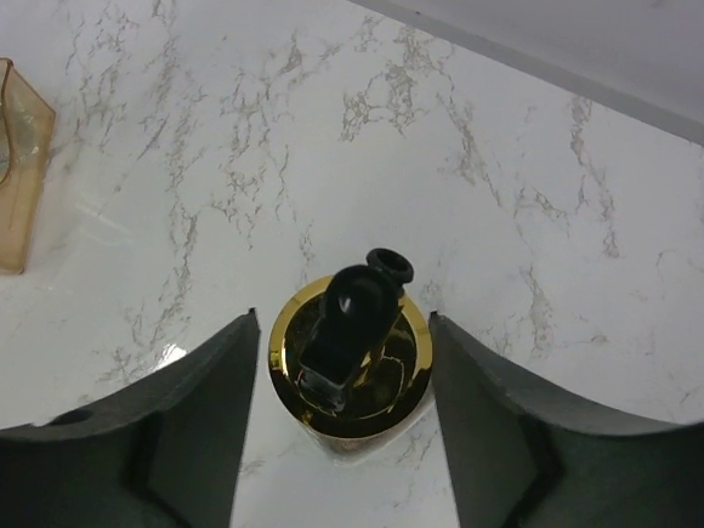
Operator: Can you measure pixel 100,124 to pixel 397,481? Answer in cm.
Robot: A string stretched from pixel 100,124 to pixel 397,481 would measure 38.6 centimeters.
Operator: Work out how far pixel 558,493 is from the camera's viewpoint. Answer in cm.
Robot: In camera coordinates, pixel 558,493 has a depth of 6.2 centimeters.
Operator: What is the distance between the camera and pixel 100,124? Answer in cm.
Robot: From where the picture was taken, pixel 100,124 is about 41.6 centimeters away.
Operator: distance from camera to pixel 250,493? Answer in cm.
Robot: In camera coordinates, pixel 250,493 has a depth of 33.0 centimeters.
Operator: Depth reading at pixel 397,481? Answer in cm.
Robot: Pixel 397,481 has a depth from the camera of 33.3 centimeters.
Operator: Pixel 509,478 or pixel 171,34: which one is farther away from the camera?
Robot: When pixel 509,478 and pixel 171,34 are compared by camera distance, the farther is pixel 171,34.
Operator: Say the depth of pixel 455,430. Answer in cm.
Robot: The range from the camera to pixel 455,430 is 12.0 centimeters.
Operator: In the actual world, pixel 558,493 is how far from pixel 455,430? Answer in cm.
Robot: Pixel 558,493 and pixel 455,430 sit about 6.0 centimeters from each other.
